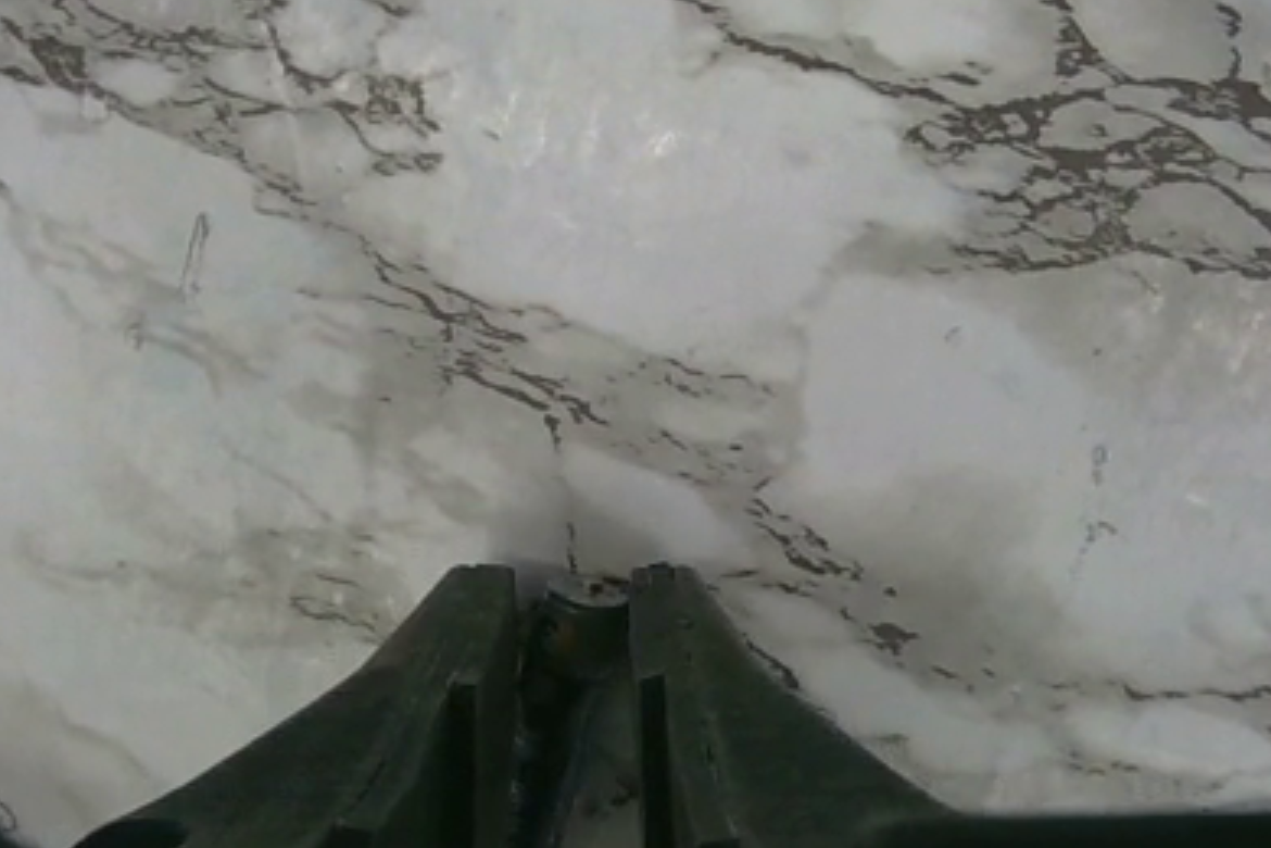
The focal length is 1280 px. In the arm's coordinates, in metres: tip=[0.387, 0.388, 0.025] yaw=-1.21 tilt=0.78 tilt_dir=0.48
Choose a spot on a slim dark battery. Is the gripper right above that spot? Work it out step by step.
Slim dark battery: pixel (549, 719)
Where the gripper would land: (576, 594)
Gap right in the picture ≈ -0.003 m
Gap up in the picture ≈ -0.015 m
Picture right, in the arm's axes = (cos(yaw), sin(yaw)) = (cos(-1.21), sin(-1.21)) = (0.353, -0.936)
Picture up, in the arm's axes = (-sin(yaw), cos(yaw)) = (0.936, 0.353)
Move = gap right × picture right + gap up × picture up = -0.003 × (0.353, -0.936) + (-0.015) × (0.936, 0.353) = (-0.015, -0.002) m
Goal = tip + move = (0.387, 0.388) + (-0.015, -0.002) = (0.372, 0.386) m
Distance to move = √((-0.015)² + (-0.002)²) = 0.015 m
Lined up (within 0.02 m)? 0.015 < 0.02, so yes
